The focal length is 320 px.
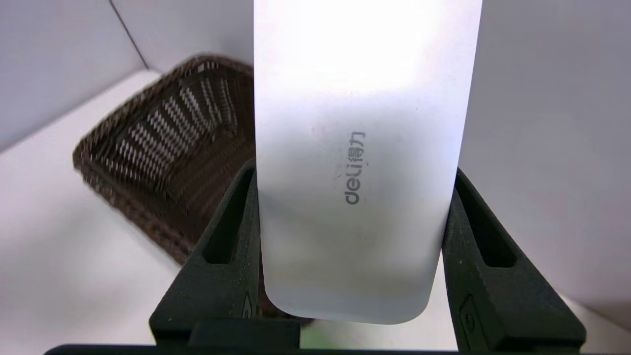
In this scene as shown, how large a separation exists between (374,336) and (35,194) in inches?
17.77

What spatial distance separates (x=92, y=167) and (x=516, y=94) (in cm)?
35.5

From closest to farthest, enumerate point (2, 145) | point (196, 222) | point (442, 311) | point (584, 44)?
point (584, 44), point (442, 311), point (196, 222), point (2, 145)

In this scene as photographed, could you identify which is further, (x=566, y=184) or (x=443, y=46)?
(x=566, y=184)

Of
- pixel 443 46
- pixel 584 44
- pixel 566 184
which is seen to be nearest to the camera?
pixel 443 46

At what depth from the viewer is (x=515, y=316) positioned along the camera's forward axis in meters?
0.067

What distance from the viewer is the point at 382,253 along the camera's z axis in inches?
4.23

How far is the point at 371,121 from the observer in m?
0.095

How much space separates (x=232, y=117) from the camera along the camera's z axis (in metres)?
0.426

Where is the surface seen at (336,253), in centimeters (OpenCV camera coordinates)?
(0.6, 2.5, 10.9)

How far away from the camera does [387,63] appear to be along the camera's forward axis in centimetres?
9.0

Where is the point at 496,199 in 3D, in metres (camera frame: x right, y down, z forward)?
(0.155, 0.017, 0.277)

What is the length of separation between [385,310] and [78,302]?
0.350 metres

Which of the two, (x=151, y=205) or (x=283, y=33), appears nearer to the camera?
(x=283, y=33)

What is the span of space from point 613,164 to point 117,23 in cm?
63.7

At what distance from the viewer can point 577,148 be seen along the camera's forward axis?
8.04 inches

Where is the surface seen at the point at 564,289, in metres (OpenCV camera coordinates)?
(0.233, 0.104, 0.300)

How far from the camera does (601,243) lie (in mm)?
241

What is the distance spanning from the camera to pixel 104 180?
28.9cm

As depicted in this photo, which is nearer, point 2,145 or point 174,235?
point 174,235

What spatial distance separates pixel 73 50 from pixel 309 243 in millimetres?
561

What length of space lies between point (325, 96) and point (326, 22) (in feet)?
0.065

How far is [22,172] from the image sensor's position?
433 mm
